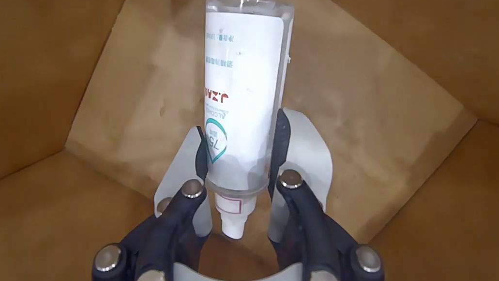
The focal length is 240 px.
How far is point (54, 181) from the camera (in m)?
0.169
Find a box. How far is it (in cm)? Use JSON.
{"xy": [43, 7], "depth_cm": 11.0}
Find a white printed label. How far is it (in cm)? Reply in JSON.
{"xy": [243, 66], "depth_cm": 9.3}
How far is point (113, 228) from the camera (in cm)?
16.9
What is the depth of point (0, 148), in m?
0.132
